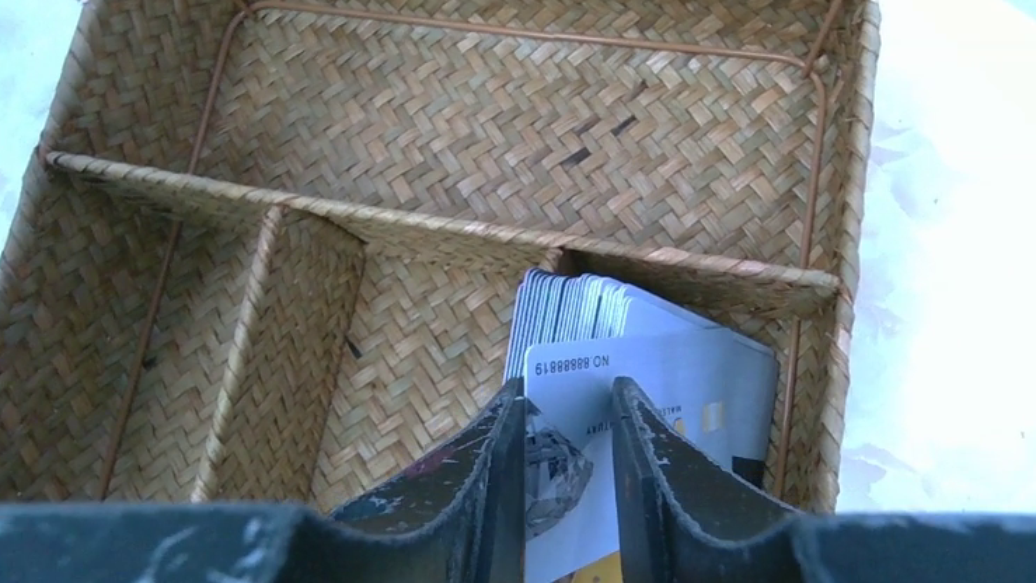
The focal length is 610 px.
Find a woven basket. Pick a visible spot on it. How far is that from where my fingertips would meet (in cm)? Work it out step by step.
Where the fingertips would meet: pixel (571, 390), depth ≈ 14.9 cm
Woven basket: pixel (498, 121), depth ≈ 24.3 cm
Forward = object depth - fingertip depth = 24.3 - 14.9 = 9.4 cm
Right of the fingertips ≈ -3.2 cm
Down from the fingertips ≈ -9.5 cm
Straight-line distance = sqrt(forward^2 + right^2 + down^2) = sqrt(9.4^2 + (-3.2)^2 + (-9.5)^2) = 13.7 cm
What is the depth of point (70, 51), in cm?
20.7
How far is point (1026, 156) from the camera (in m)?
0.223
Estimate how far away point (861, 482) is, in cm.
20.9
